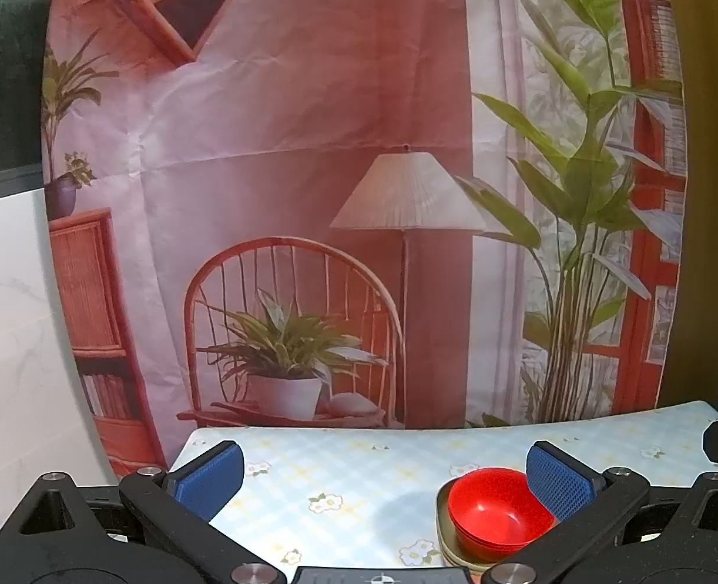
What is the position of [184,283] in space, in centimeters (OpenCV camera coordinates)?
(-31.8, -2.1, 75.7)

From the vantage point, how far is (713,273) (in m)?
0.662

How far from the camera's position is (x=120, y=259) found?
75.8cm

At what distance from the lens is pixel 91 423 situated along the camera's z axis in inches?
38.75

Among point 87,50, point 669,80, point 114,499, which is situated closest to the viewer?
point 114,499

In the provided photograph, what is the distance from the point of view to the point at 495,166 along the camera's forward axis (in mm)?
638

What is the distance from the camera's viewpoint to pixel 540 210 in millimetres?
646

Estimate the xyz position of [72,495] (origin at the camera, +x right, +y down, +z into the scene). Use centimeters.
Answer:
(-6.5, 4.3, 7.4)

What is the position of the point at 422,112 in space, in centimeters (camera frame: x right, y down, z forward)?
(9.4, -27.9, 63.1)

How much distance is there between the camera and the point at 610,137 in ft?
1.946

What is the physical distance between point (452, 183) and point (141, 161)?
546 millimetres

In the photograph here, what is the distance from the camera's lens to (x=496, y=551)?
0.352m

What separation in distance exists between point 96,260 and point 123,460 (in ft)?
1.601

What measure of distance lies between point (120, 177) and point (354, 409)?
621 millimetres

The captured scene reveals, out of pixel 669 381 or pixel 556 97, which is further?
pixel 669 381

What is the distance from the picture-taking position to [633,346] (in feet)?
2.203

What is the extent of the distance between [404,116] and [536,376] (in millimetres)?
492

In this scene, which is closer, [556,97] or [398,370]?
[556,97]

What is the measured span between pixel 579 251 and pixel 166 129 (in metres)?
0.733

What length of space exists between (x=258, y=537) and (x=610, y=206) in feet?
2.339

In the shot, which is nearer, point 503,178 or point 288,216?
point 503,178

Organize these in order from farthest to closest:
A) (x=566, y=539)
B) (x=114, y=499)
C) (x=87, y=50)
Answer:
(x=87, y=50)
(x=114, y=499)
(x=566, y=539)

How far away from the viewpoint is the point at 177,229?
73.2 cm
